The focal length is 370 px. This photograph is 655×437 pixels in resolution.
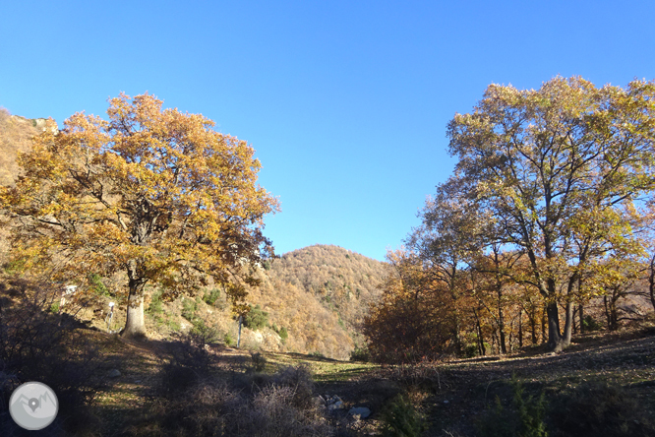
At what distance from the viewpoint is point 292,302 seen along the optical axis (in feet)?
211

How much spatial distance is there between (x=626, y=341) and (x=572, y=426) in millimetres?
9151

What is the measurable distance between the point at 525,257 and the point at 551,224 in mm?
12444

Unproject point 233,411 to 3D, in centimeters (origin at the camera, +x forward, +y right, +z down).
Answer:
(643, -165, 339)

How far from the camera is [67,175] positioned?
14734 millimetres

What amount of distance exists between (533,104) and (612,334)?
379 inches

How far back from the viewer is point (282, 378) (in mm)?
7516

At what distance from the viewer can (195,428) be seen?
21.2 ft

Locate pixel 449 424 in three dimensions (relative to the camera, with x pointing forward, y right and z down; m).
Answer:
(6.76, 2.26, 3.80)

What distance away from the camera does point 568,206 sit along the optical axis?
12.5 m

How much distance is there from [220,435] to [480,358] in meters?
11.3

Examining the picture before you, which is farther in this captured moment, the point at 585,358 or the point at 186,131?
the point at 186,131

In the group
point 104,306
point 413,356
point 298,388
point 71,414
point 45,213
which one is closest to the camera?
point 71,414

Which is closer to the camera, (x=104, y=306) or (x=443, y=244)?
(x=443, y=244)

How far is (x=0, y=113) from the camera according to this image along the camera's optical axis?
153ft

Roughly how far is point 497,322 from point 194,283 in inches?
706

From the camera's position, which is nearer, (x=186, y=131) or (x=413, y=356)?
(x=413, y=356)

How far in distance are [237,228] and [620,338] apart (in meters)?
15.5

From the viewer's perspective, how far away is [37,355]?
18.9ft

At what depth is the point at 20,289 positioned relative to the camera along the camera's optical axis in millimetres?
6480

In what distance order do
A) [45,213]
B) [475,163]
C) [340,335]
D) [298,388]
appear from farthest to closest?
1. [340,335]
2. [475,163]
3. [45,213]
4. [298,388]

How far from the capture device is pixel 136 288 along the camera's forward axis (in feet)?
50.3

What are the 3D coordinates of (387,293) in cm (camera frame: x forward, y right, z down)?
(2458, 398, 504)
